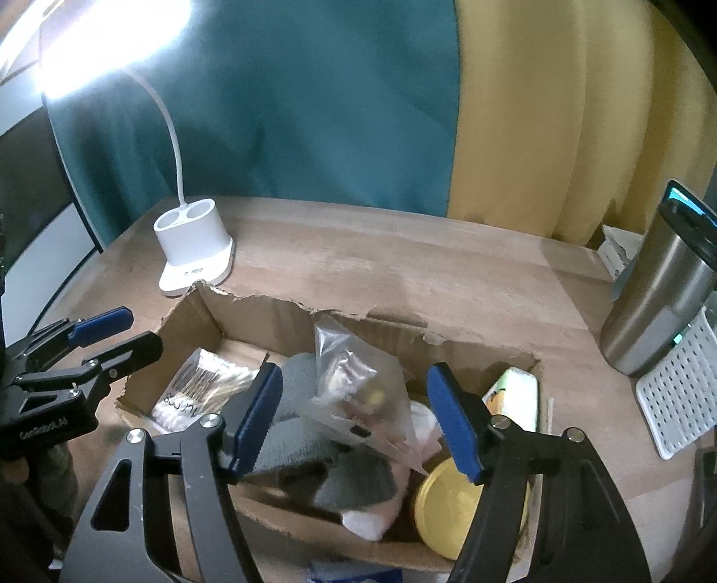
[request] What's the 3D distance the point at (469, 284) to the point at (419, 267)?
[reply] 5.9 centimeters
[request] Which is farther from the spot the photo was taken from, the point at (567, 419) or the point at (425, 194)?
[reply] the point at (425, 194)
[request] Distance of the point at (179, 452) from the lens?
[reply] 6.0 centimeters
